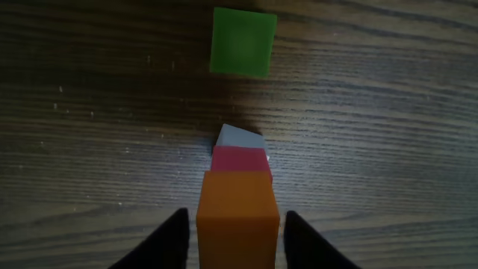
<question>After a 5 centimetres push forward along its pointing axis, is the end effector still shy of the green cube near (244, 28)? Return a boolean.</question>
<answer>False</answer>
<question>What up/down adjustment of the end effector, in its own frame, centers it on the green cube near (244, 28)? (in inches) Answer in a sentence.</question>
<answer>The TCP, moving up or down in the tool frame to center on the green cube near (244, 28), needs to go 2.7 inches up.</answer>
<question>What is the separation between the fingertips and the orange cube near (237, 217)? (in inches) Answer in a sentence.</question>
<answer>The orange cube near (237, 217) lies roughly 0.9 inches from the fingertips.</answer>
